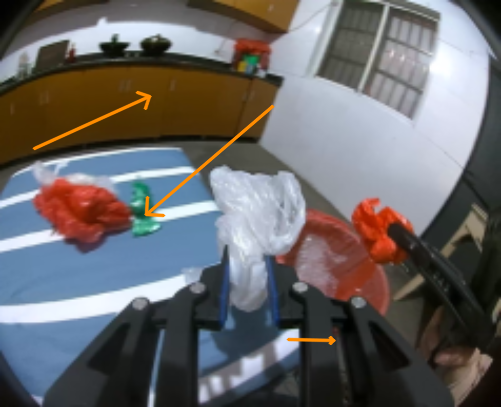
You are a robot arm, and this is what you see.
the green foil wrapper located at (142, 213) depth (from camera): 0.271 meters.
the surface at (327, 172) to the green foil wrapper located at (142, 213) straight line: 1.608 meters.
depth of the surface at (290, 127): 1.840 meters.
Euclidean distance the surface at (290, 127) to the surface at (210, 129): 0.813 meters.
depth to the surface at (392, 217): 0.168 meters.
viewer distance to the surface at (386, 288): 0.296 meters.
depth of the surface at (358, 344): 0.045 meters.
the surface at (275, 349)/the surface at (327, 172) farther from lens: The surface at (327, 172).
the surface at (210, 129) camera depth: 1.776 meters.
